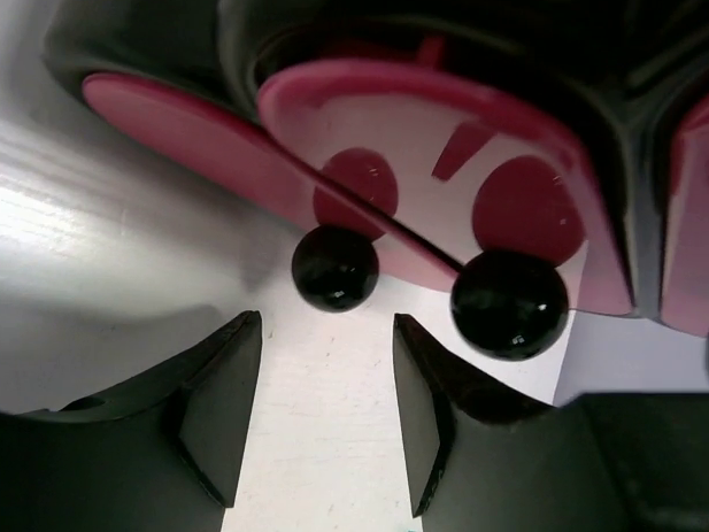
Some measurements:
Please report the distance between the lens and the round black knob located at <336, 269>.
From the viewpoint of this photo, the round black knob located at <336, 269> is 146 mm away.
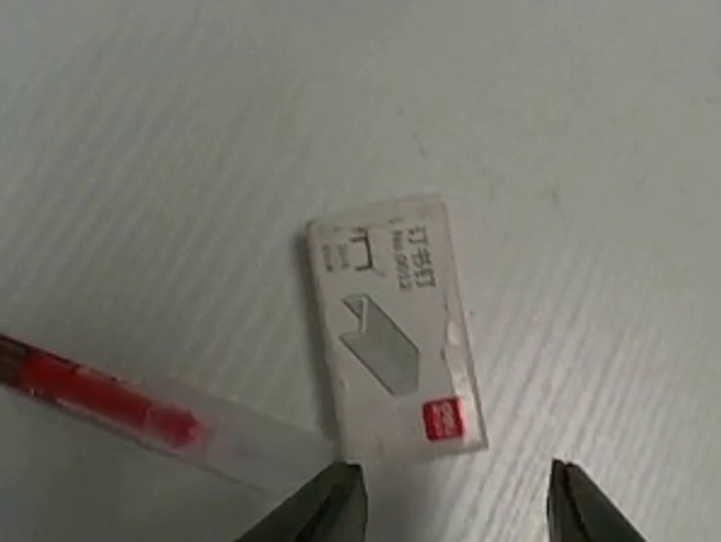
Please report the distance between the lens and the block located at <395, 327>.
From the viewpoint of this photo, the block located at <395, 327> is 202 mm away.
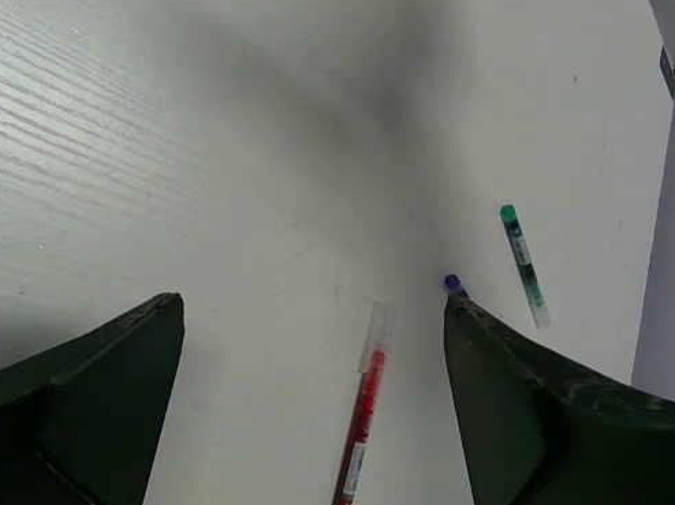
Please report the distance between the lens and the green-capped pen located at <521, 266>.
From the viewpoint of this photo, the green-capped pen located at <521, 266> is 459 mm away.
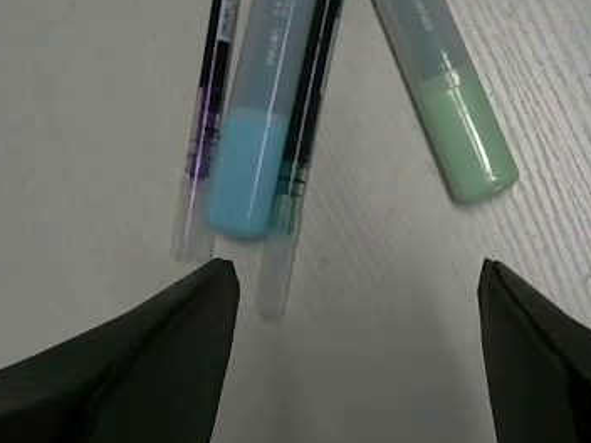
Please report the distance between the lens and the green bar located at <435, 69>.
From the viewpoint of this photo, the green bar located at <435, 69> is 226 mm away.
